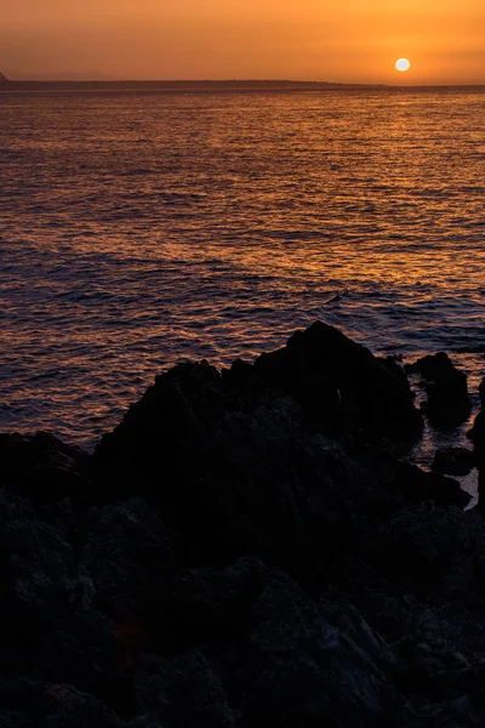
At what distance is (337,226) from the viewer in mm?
74250

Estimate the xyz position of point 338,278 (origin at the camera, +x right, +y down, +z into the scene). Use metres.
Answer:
(6.17, -5.47, 54.91)

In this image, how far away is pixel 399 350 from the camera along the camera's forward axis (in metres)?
39.6

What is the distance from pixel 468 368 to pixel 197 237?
117ft

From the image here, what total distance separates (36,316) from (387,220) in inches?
1611

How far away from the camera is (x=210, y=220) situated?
75.6m

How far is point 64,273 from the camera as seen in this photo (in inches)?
2190

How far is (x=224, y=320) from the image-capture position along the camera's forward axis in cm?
4497

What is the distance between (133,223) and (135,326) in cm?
3167

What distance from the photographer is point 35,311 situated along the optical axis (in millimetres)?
46906

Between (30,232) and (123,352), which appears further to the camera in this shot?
(30,232)

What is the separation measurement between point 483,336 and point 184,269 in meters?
22.6

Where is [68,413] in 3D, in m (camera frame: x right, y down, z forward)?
(-6.68, 1.89, 32.94)

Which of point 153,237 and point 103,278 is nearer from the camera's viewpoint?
point 103,278

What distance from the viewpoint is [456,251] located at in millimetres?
61750

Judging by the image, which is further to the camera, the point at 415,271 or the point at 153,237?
the point at 153,237

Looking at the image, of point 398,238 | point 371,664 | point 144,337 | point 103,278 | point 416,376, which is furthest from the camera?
point 398,238

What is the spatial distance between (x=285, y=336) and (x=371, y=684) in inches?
1212

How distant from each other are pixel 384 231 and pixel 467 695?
201 ft

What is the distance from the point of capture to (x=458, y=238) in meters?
66.4

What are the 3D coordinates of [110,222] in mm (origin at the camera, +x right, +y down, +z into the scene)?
(-11420, -12262, 74438)

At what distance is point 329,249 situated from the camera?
65125 mm

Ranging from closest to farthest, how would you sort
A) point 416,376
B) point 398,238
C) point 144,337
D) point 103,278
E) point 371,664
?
1. point 371,664
2. point 416,376
3. point 144,337
4. point 103,278
5. point 398,238
